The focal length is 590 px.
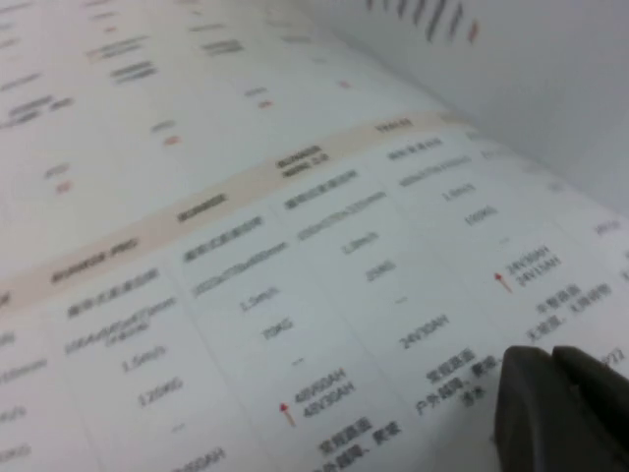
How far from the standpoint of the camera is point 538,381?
0.096 m

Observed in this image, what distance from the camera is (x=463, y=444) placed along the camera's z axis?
163mm

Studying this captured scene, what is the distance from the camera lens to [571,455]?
7.5 centimetres

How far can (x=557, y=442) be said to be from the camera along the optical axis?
0.078 m

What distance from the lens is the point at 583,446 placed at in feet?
0.253

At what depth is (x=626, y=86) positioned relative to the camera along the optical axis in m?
0.168

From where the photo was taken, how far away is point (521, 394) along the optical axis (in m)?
0.097

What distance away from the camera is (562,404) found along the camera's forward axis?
0.088 m

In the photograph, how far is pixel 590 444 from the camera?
7.8 cm
